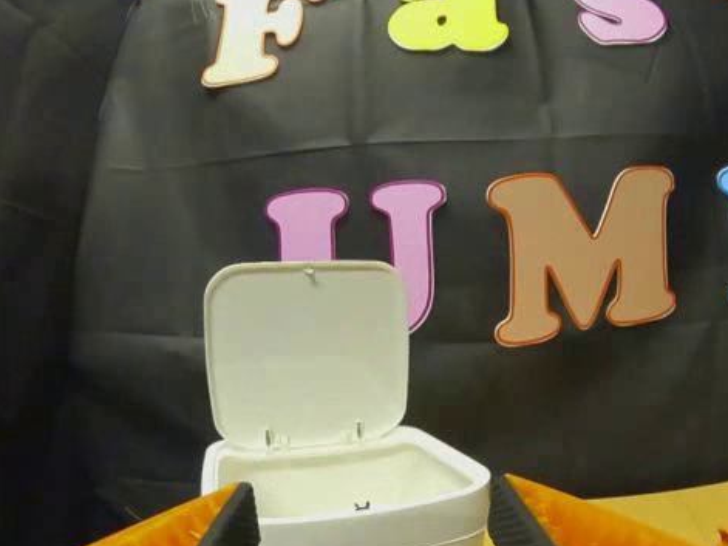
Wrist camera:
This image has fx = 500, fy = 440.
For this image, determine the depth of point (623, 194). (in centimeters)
The depth is 69.7 cm.
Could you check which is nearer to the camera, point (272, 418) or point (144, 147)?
Going with point (272, 418).
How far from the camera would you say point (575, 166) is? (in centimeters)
72.7 cm from the camera.
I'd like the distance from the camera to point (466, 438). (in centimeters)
77.3 cm, roughly.
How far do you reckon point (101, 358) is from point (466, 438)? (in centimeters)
I get 69.0 cm.
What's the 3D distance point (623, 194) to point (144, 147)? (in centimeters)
I get 89.6 cm.
